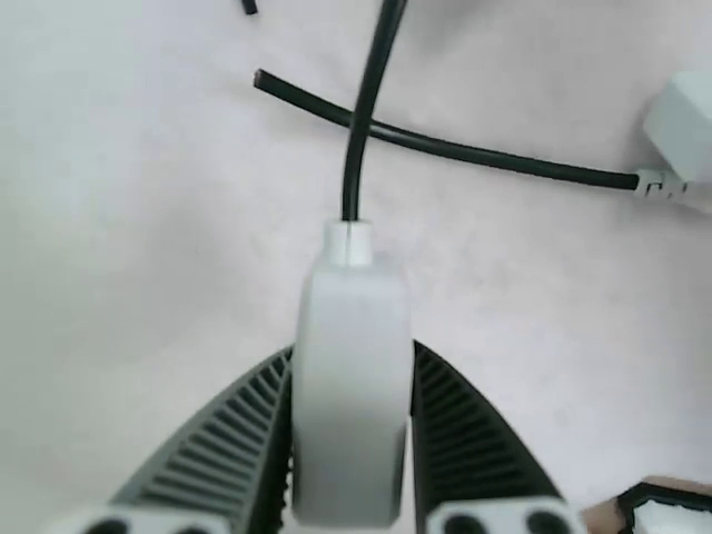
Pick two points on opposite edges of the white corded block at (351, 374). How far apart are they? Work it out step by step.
Real size ≈ 2.6 cm
Edges: (293, 374), (412, 374)
Size in the image = 412 - 293 = 119 px
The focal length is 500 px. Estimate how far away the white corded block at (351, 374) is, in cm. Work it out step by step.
Distance from the camera = focal length · real size / size in the image = 500 · 2.6 / 119 = 10.9 cm
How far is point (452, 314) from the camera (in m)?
0.201
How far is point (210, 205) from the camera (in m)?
0.179
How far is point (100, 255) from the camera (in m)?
0.186
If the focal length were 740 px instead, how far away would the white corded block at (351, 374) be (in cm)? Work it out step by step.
Distance from the camera = focal length · real size / size in the image = 740 · 2.6 / 119 = 16.2 cm
